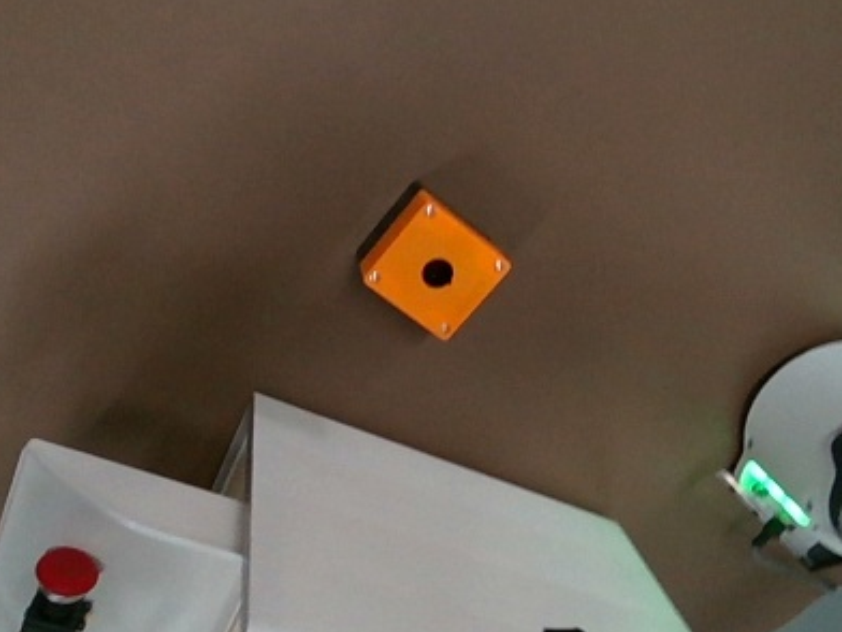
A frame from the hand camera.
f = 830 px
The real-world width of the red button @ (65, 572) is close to four centimetres.
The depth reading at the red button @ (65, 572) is fifty-three centimetres.
